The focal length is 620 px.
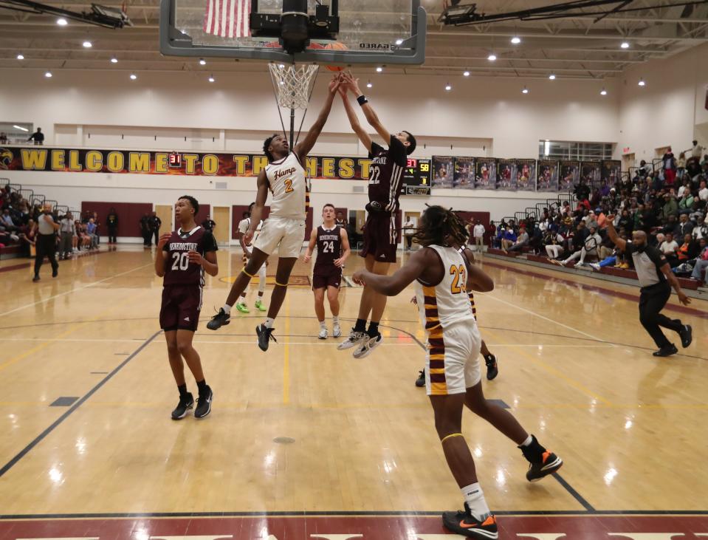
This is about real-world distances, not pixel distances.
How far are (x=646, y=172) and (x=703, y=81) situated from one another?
4509 mm

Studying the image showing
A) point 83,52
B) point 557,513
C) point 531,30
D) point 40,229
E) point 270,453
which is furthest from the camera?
point 83,52

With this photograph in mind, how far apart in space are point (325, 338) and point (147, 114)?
90.1 ft

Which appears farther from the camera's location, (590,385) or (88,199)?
(88,199)

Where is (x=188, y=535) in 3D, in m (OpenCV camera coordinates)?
(-0.91, 1.46, 3.42)

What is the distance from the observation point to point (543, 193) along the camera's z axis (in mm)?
33625

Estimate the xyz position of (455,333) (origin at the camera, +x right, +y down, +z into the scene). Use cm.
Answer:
(62, 38, 375)

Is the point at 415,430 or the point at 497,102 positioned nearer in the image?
the point at 415,430

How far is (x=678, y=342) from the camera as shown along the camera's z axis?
9.60m

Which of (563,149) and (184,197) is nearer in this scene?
(184,197)

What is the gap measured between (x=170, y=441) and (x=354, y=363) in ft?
11.2

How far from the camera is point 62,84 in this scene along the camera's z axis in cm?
3303

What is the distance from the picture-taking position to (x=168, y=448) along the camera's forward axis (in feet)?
15.8

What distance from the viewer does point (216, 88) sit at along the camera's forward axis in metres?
33.2

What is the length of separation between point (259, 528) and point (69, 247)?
22.5 metres

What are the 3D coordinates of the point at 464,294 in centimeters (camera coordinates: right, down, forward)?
(68, 15, 382)

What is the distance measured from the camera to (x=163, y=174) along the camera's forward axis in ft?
107

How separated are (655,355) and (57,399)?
7.48 m

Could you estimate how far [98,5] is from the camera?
71.1 feet

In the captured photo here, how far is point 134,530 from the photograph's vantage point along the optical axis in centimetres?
347

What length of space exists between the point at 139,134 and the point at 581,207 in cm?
2278

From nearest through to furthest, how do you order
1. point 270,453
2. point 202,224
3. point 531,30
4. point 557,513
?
point 557,513 < point 270,453 < point 202,224 < point 531,30

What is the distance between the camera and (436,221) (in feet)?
12.5
